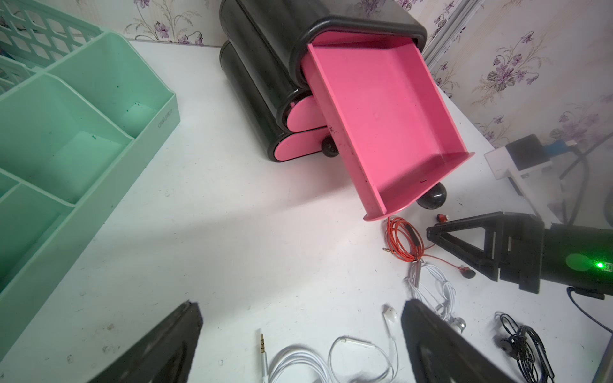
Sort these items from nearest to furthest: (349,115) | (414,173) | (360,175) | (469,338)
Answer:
(360,175), (349,115), (414,173), (469,338)

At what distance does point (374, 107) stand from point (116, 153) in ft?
0.94

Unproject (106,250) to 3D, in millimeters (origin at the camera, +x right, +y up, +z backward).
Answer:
(-189, -56, -207)

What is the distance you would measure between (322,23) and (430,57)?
74.4 centimetres

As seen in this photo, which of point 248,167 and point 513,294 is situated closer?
point 248,167

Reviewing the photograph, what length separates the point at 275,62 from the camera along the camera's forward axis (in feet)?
0.79

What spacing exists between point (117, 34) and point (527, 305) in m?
0.65

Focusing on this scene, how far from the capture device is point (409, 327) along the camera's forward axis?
0.09 meters

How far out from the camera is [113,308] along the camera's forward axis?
0.19m

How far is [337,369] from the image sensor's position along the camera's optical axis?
218 mm

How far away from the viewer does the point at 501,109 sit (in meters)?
0.61

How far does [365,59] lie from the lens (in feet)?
0.84

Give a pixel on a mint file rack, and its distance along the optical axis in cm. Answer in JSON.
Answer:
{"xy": [83, 132], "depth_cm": 22.7}

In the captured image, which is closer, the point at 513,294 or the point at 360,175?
the point at 360,175

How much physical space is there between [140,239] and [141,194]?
0.163ft

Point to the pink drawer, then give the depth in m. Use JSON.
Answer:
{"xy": [381, 115], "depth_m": 0.247}

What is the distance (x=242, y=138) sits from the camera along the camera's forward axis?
326 mm

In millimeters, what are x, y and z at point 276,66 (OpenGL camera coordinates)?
(-30, 128, -240)

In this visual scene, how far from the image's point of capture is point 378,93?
0.25m
